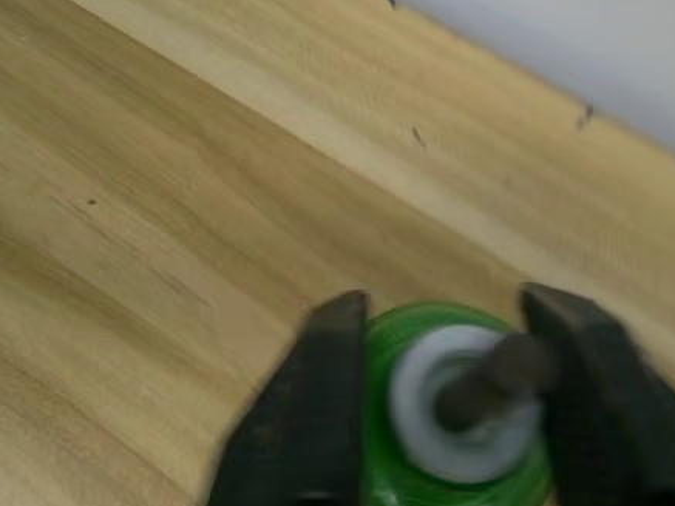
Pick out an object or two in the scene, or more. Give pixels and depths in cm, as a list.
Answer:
- dark wick [461, 408]: 7.6 cm

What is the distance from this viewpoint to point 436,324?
0.09 meters

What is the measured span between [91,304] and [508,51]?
0.14 meters

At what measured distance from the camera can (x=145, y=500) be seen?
131 mm

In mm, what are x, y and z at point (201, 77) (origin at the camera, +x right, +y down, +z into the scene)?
(-37, -48, 170)

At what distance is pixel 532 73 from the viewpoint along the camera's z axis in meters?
0.17

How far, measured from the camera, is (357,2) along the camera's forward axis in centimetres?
18.1

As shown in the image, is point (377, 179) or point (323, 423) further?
point (377, 179)

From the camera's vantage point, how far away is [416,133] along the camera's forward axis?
0.545ft

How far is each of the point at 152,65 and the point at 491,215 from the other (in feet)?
0.33

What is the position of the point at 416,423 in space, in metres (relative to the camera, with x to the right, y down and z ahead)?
(0.011, 0.023, 0.080)

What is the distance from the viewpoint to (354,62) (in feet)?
0.57

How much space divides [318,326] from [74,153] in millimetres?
105

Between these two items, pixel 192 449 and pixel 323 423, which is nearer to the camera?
pixel 323 423

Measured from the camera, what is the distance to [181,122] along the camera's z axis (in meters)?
0.16

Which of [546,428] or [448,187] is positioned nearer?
[546,428]

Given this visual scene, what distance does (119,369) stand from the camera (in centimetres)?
14.0
